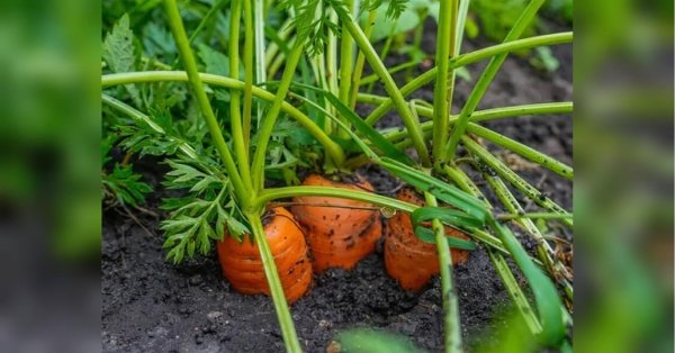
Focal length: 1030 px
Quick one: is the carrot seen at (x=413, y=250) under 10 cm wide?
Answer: yes
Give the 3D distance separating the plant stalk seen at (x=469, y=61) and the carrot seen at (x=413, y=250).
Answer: 9.6 cm
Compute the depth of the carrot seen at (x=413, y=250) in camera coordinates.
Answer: 50.0 cm
